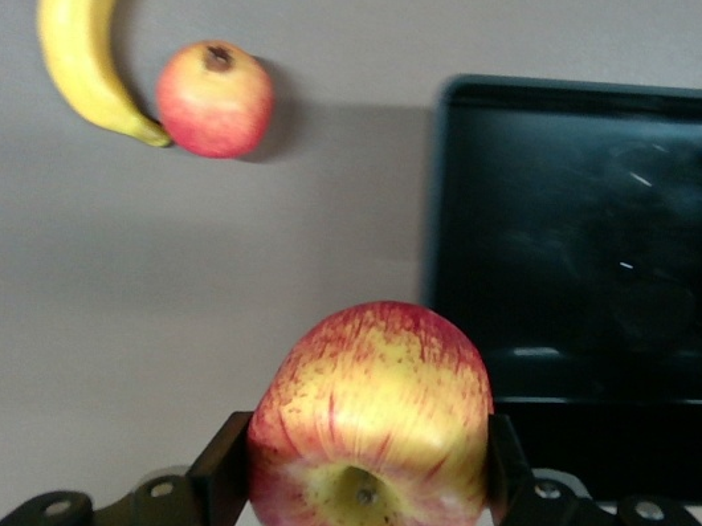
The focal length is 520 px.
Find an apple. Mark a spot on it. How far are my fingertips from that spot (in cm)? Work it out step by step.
Where the fingertips would meet: pixel (369, 451), depth ≈ 16.4 cm
Apple: pixel (368, 427), depth ≈ 12.4 cm
Forward = object depth - fingertip depth = 12.4 - 16.4 = -4.0 cm
Right of the fingertips ≈ 0.2 cm
Down from the fingertips ≈ -2.1 cm
Straight-line distance = √(forward² + right² + down²) = √((-4.0)² + 0.2² + (-2.1)²) = 4.5 cm
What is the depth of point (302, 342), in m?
0.152
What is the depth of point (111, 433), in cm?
46.7
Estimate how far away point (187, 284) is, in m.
0.434
